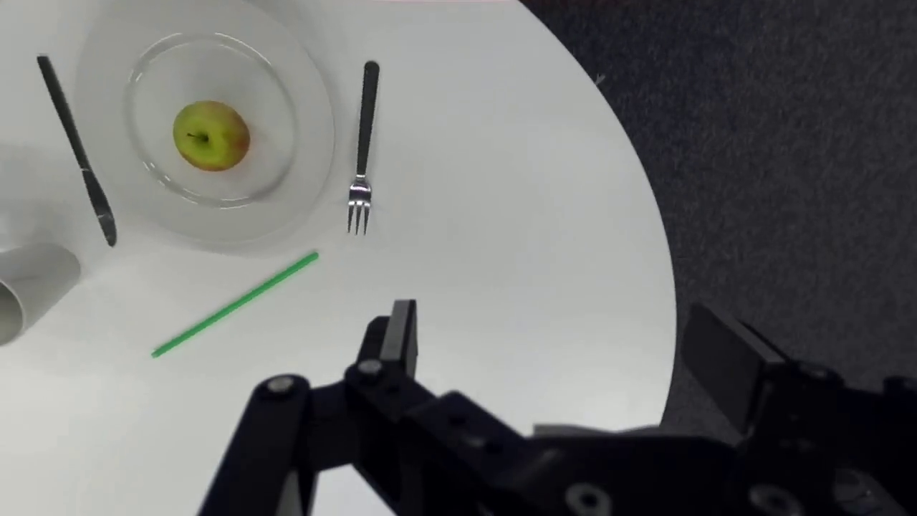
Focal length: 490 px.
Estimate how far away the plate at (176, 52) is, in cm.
49.6
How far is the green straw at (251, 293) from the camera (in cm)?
63.8
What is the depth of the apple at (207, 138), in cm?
46.9
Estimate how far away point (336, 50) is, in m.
0.513
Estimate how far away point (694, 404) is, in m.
1.537
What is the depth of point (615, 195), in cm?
59.1
